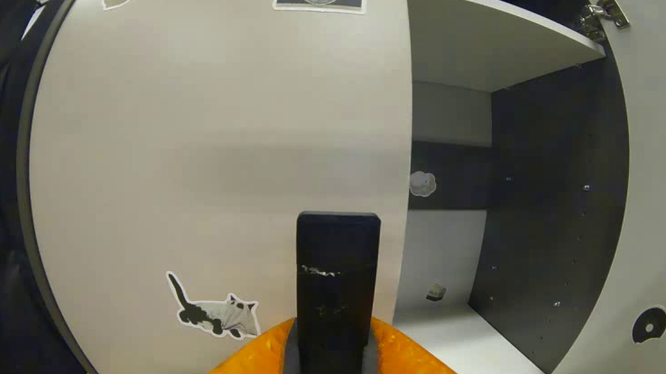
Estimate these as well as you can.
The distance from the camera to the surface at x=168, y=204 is 12.9 cm.
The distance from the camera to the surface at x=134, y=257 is 13.1 cm.
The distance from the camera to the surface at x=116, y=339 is 13.6 cm.
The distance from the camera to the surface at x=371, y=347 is 10.3 cm.
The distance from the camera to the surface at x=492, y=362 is 27.9 cm.
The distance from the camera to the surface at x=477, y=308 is 42.1 cm.
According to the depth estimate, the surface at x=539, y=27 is 17.4 cm from the camera.
